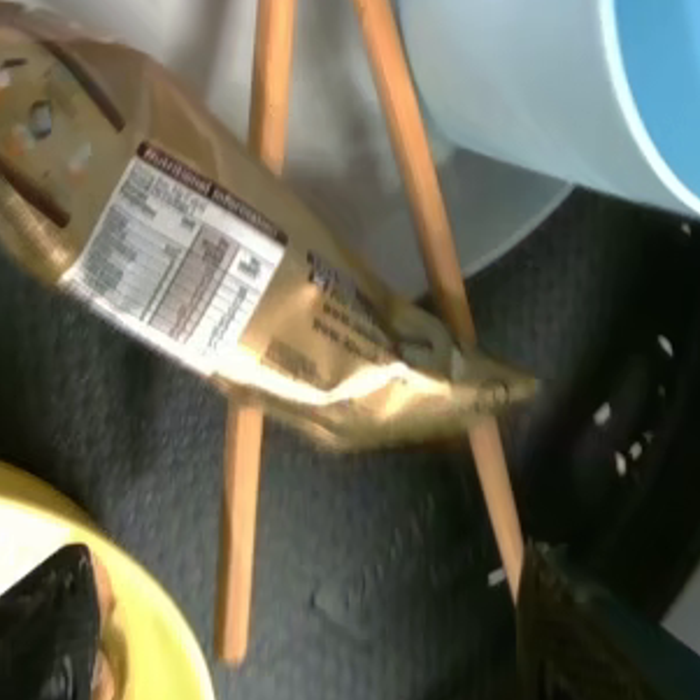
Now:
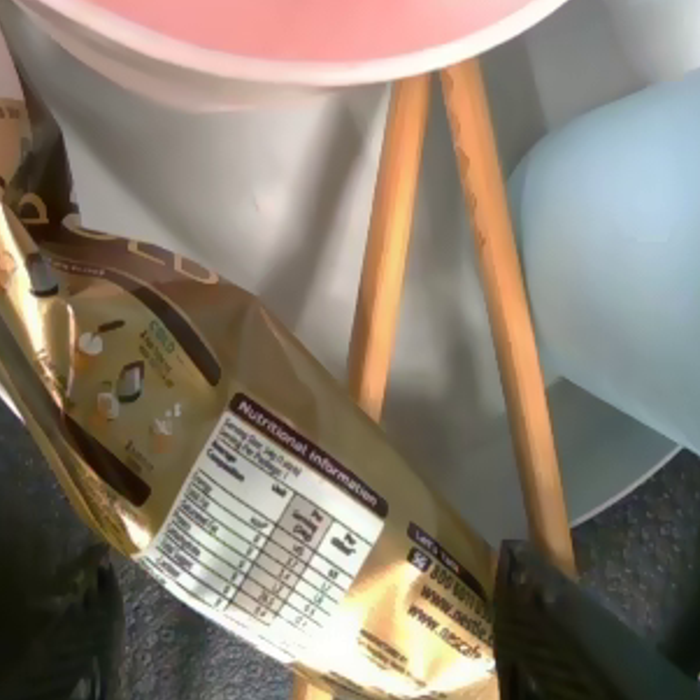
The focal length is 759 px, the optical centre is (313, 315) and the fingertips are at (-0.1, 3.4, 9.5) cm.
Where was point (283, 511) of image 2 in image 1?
[194, 239]
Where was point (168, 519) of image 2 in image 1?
[90, 242]
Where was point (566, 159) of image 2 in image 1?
out of view
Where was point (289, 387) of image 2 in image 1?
[187, 134]
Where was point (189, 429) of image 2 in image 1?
[101, 168]
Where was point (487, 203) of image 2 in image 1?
out of view
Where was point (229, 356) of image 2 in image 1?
[130, 109]
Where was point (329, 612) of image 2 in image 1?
[242, 323]
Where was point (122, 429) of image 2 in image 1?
[38, 159]
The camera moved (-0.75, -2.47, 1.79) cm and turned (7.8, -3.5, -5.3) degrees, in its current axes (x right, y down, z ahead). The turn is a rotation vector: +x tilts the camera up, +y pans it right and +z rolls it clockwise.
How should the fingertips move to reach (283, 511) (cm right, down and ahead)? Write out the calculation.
Same point in image 1: (194, 239)
Lens distortion: small
Without the rotation = (194, 239) rotated by (-7.8, 3.5, 5.3) degrees = (244, 334)
Parallax in y = 334 - 511 = -177 px
Pixels from centre = 334 - 315 = 19 px
Depth = (focal length · move down - pixels from centre · move ahead) / parallax = (759 · (-2.47) - 19 · 1.79) / (-177) = (-1874.73 - 34.01) / (-177) = -1908.74 / (-177) = 10.8 cm
Right of the camera = (x - centre x) · depth / focal length = (283 - 313) · 10.8 / 759 = -0.4 cm
Down from the camera = (y - centre y) · depth / focal length = (511 - 315) · 10.8 / 759 = 2.8 cm
From the fingertips = (right, down, depth) - fingertips = (-0.4, 2.8, 10.8) - (-0.1, 3.4, 9.5) = (-0.3, -0.6, 1.3) cm
Between the fingers? maybe
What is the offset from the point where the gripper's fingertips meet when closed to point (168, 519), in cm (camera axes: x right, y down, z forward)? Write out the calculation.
Same point in image 1: (90, 242)
Lens distortion: small
Without the rotation = (90, 242) rotated by (-7.8, 3.5, 5.3) degrees = (143, 328)
Parallax in y = 328 - 519 = -191 px
Pixels from centre = 328 - 315 = 13 px
Depth = (focal length · move down - pixels from centre · move ahead) / parallax = (759 · (-2.47) - 13 · 1.79) / (-191) = (-1874.73 - 23.27) / (-191) = -1898 / (-191) = 9.9 cm
Right of the camera = (x - centre x) · depth / focal length = (168 - 313) · 9.9 / 759 = -1.9 cm
Down from the camera = (y - centre y) · depth / focal length = (519 - 315) · 9.9 / 759 = 2.7 cm
From the fingertips = (right, down, depth) - fingertips = (-1.9, 2.7, 9.9) - (-0.1, 3.4, 9.5) = (-1.8, -0.7, 0.4) cm
Between the fingers? maybe
